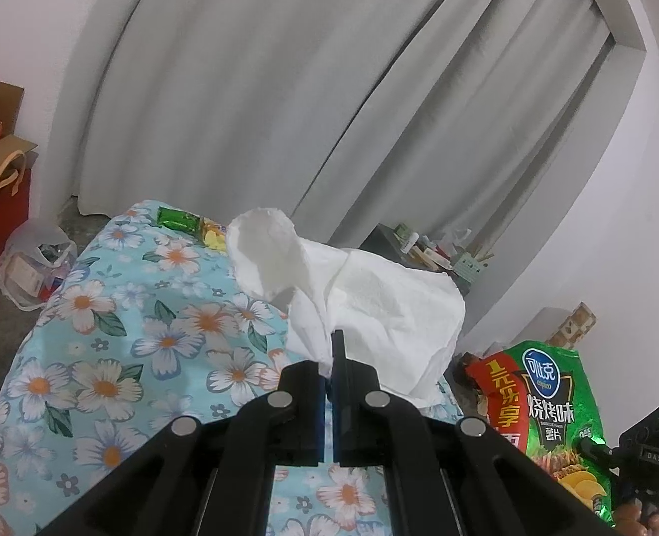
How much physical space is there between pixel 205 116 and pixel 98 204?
1.839 ft

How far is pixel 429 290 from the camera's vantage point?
0.14 meters

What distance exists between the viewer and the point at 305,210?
4.035 ft

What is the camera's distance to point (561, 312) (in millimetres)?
1593

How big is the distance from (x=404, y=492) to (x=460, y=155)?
60.77 inches

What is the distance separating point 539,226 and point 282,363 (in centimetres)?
160.4

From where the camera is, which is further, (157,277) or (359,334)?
(157,277)

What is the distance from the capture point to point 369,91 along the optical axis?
999mm

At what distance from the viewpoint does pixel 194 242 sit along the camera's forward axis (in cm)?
41.8

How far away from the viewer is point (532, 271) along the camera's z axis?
141.0cm

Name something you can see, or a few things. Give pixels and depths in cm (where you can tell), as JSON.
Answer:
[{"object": "white tissue", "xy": [358, 287]}, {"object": "floral bedspread", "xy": [94, 347], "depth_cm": 21.0}]

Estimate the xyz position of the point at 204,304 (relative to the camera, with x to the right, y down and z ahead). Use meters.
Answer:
(-0.145, 0.043, 0.333)

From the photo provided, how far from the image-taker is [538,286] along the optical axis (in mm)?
1519

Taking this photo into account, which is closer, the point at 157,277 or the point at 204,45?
the point at 157,277

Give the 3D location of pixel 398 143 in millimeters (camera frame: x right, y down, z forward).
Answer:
(282, -510, 1159)

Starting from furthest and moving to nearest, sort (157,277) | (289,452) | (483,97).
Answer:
(483,97), (157,277), (289,452)

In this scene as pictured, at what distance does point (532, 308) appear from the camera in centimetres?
165.2

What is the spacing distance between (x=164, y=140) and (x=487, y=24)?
4.452 ft
